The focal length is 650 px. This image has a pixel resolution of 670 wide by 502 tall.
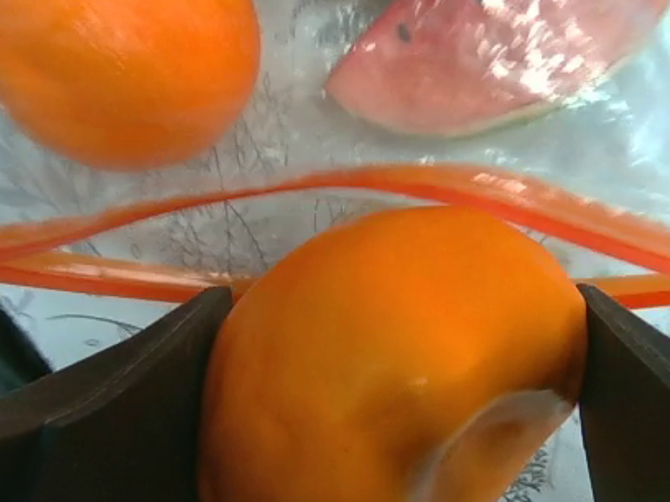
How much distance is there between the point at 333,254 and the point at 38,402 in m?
0.052

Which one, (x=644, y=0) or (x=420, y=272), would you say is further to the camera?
(x=644, y=0)

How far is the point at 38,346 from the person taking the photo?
0.755 feet

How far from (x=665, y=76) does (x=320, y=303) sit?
18.0 centimetres

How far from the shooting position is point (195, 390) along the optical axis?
12.0cm

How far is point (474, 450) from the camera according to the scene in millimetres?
116

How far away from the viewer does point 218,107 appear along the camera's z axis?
0.171 metres

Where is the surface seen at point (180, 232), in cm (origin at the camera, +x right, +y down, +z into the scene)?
(-5.2, -0.6, 22.7)

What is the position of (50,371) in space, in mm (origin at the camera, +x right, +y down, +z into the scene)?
(-95, 40, 231)

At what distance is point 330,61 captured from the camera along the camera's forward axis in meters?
0.224

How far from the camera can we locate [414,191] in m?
0.193

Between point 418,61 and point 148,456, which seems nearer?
point 148,456

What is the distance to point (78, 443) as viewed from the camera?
0.080m

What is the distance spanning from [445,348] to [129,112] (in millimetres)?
104

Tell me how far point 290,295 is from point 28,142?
155 mm

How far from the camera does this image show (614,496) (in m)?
0.110

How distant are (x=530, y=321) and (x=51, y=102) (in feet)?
0.410

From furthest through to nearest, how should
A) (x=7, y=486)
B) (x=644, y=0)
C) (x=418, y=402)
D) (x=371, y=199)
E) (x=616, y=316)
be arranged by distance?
(x=371, y=199), (x=644, y=0), (x=616, y=316), (x=418, y=402), (x=7, y=486)

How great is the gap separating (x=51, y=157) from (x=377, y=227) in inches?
5.90

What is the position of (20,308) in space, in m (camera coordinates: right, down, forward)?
(-0.104, 0.019, 0.230)

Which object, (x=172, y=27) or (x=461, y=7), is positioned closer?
(x=172, y=27)

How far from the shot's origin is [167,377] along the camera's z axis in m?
0.106

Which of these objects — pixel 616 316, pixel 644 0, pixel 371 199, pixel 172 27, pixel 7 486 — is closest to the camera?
pixel 7 486
